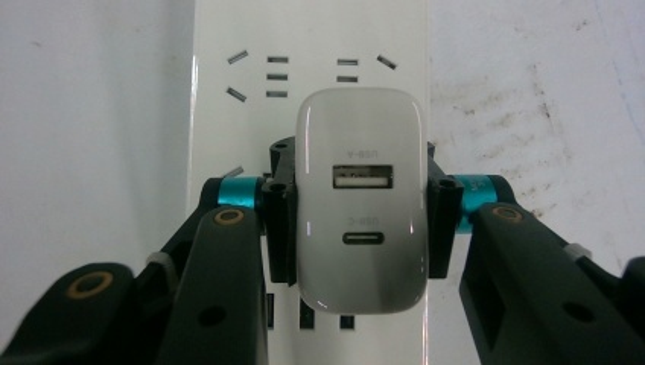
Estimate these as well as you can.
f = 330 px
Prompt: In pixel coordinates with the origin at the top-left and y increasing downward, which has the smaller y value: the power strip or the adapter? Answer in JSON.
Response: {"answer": "the power strip"}

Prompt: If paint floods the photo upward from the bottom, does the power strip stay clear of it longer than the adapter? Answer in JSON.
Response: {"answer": "yes"}

